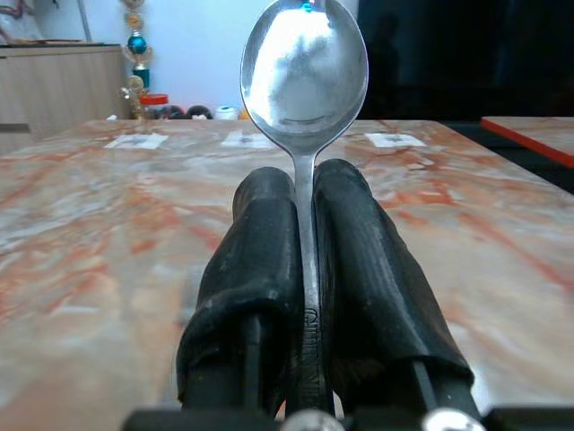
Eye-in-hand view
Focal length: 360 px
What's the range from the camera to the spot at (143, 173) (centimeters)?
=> Looks like 54.3 centimeters.
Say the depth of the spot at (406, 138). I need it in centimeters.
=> It's roughly 74.6 centimeters from the lens.
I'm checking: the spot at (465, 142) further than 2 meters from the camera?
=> no
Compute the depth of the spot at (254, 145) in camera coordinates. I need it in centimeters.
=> It's roughly 69.1 centimeters from the lens.
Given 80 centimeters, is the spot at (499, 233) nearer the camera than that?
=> yes
